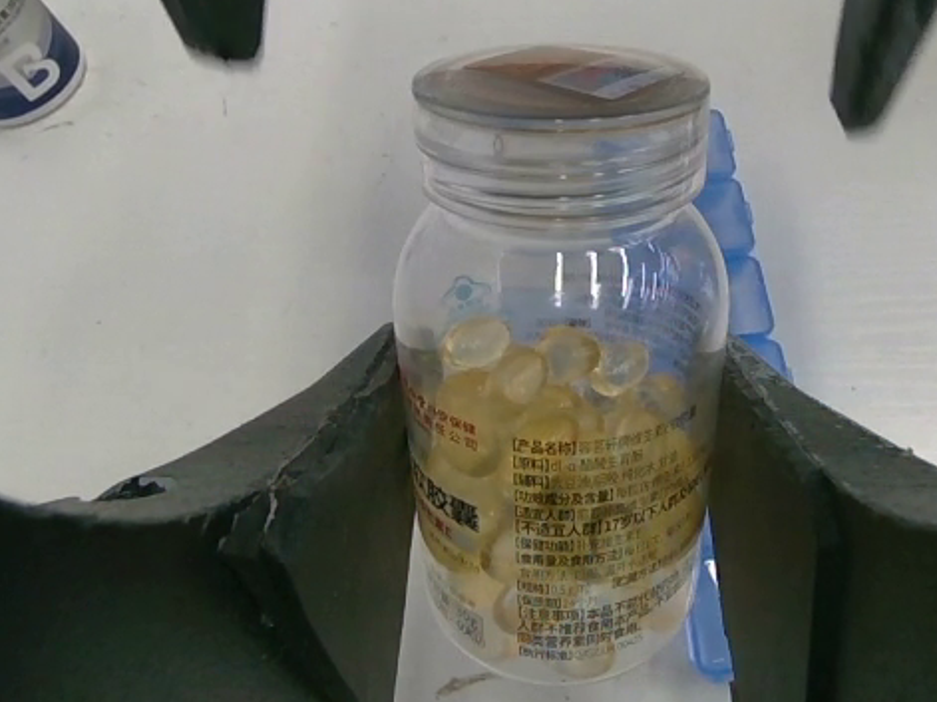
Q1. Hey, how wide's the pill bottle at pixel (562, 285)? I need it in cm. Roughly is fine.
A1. About 5 centimeters

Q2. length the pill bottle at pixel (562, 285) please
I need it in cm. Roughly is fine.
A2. About 10 centimeters

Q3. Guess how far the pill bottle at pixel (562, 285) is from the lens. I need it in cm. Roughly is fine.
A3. About 10 centimeters

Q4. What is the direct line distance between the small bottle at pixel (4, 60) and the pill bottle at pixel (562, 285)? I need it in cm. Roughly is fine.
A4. About 29 centimeters

